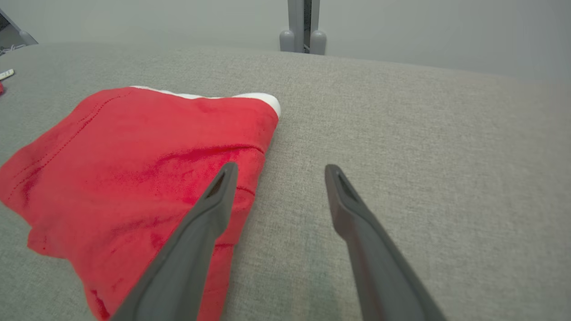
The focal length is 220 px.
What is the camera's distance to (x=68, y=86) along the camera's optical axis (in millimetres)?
273

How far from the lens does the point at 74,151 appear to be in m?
0.15

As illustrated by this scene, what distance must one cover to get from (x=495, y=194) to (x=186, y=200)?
0.720 ft

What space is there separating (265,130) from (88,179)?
0.12 meters

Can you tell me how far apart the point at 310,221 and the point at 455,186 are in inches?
4.53

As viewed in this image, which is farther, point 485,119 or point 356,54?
point 356,54

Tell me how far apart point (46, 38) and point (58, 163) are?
3.276 ft

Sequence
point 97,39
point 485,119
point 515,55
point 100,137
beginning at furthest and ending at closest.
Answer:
point 97,39 → point 515,55 → point 485,119 → point 100,137

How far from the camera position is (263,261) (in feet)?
0.48

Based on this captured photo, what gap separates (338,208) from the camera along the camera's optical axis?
8.3cm

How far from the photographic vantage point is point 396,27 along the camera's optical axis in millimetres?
469

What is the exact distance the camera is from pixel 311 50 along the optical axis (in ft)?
1.81

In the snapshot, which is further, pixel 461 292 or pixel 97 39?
pixel 97 39

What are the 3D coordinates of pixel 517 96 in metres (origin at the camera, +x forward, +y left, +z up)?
(0.225, -0.245, 0.067)

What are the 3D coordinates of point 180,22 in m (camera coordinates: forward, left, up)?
(0.569, 0.278, 0.366)

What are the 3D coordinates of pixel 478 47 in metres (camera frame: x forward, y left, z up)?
(0.457, -0.411, 0.241)

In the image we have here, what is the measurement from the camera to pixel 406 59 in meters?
0.52

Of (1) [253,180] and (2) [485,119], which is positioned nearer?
(1) [253,180]

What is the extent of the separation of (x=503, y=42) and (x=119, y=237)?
2.256 feet

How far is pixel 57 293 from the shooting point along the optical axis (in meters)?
0.14

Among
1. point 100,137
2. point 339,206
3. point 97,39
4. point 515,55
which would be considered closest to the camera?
point 339,206

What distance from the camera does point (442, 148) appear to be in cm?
18.7

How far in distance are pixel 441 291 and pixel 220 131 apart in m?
0.17
